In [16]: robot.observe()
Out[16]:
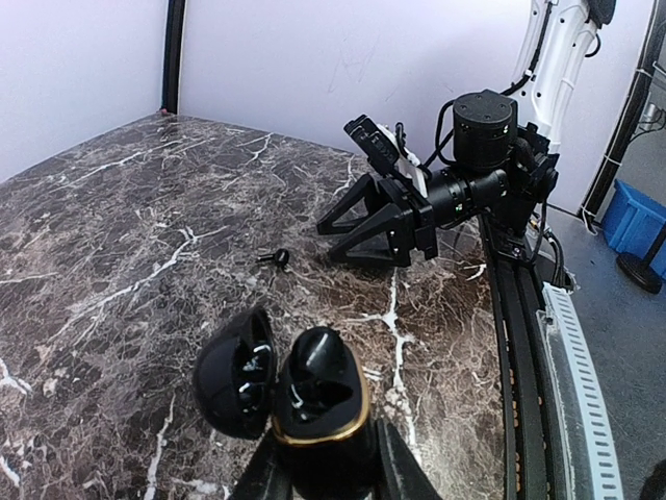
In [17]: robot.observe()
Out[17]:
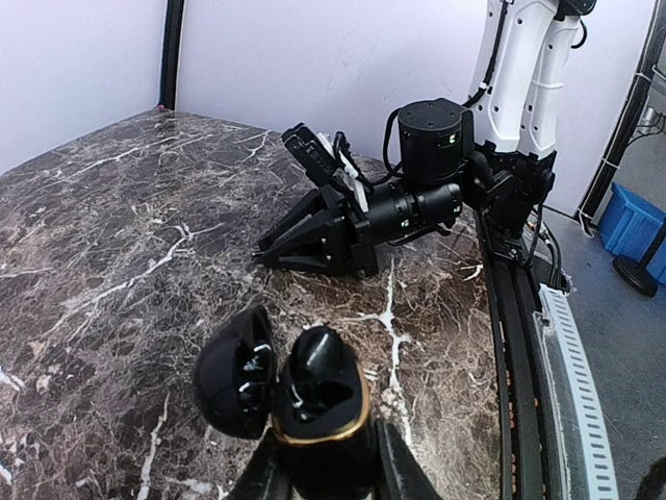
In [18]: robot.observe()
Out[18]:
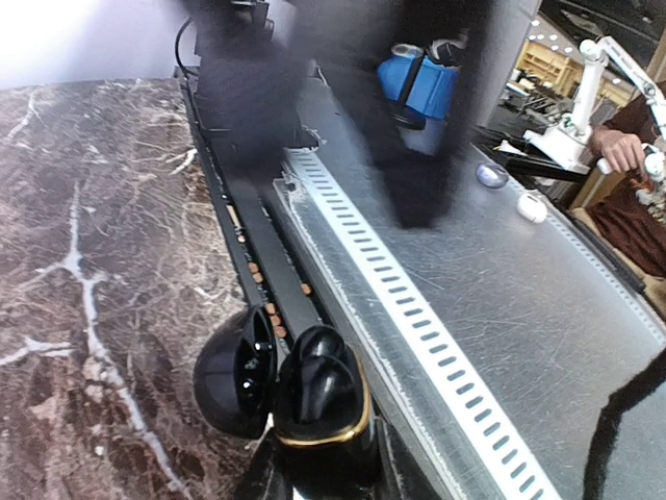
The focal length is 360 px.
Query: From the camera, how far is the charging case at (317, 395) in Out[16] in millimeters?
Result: 75 millimeters
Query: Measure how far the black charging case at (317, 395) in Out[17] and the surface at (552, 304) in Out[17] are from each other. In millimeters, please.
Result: 421 millimeters
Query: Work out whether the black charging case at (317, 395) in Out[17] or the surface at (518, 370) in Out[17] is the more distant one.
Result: The surface at (518, 370) in Out[17]
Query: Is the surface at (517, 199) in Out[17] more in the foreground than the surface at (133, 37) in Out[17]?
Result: Yes
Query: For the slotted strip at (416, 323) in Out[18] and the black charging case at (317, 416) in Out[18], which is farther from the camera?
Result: The slotted strip
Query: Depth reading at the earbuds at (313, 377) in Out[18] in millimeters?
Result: 72 millimeters
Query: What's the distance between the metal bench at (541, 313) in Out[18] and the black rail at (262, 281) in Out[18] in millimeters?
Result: 250 millimeters
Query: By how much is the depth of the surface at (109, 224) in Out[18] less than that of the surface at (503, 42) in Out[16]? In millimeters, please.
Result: 303 millimeters
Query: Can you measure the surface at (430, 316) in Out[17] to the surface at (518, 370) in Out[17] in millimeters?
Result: 103 millimeters
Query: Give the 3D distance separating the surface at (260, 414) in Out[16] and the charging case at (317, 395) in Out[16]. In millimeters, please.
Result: 13 millimeters
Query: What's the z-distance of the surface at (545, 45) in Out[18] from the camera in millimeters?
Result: 4359 millimeters
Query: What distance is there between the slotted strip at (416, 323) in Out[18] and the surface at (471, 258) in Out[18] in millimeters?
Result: 115 millimeters
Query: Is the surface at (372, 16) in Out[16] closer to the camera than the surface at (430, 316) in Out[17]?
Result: No
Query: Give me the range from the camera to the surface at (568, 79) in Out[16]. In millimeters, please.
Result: 323 millimeters
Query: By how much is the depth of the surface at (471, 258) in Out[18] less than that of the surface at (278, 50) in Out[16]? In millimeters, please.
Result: 356 millimeters
